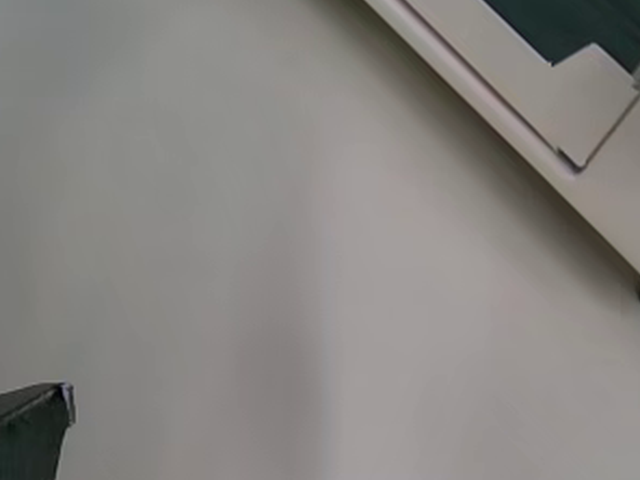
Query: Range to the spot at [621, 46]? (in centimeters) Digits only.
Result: 25.5
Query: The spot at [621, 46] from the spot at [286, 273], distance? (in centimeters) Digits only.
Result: 11.9
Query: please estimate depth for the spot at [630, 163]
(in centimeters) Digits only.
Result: 23.2
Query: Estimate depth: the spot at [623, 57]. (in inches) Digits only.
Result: 9.7
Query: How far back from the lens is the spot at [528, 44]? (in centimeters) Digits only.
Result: 25.0
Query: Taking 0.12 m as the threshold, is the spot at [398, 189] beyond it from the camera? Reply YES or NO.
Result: YES
